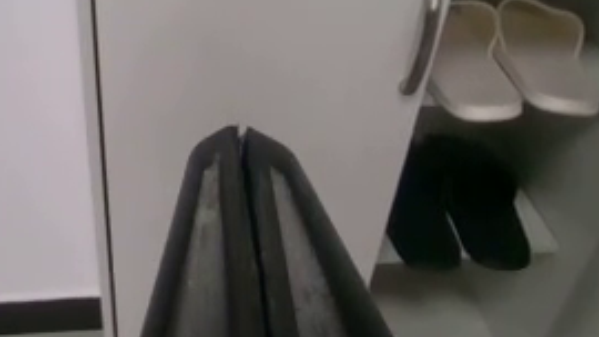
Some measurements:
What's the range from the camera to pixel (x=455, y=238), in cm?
Approx. 76.9 centimetres.
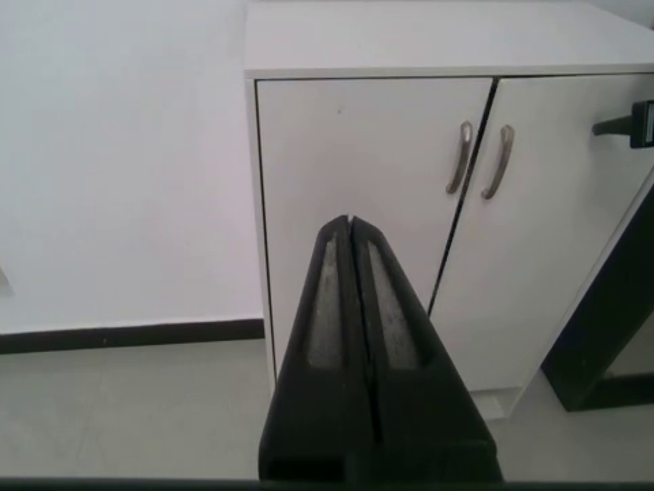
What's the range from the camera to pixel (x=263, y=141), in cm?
Approx. 42.2 centimetres.
